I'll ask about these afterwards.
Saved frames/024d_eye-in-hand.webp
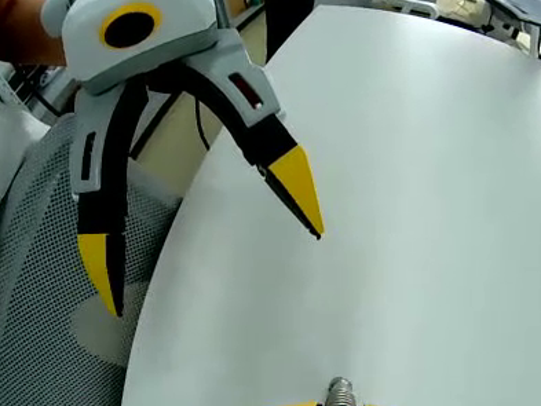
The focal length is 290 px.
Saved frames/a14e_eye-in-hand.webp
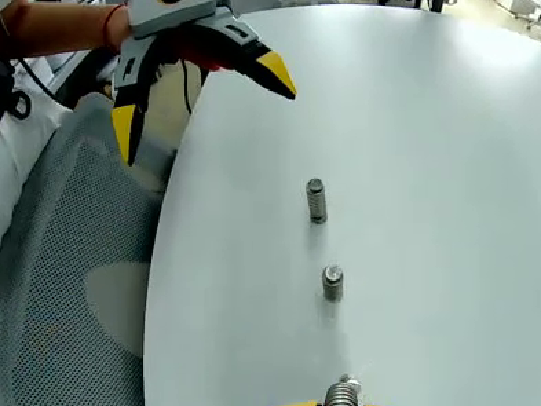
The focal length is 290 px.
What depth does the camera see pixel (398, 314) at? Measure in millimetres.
217
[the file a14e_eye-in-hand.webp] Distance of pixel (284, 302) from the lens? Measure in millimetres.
245
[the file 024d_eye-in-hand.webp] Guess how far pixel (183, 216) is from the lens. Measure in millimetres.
270
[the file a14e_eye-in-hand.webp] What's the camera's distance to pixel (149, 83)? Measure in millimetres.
223
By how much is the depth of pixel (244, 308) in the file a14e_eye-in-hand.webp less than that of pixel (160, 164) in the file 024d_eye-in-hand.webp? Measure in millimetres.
1065
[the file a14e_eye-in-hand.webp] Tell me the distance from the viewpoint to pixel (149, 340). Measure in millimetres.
252
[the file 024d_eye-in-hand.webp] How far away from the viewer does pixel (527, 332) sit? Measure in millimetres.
150
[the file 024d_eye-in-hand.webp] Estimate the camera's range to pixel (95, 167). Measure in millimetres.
134
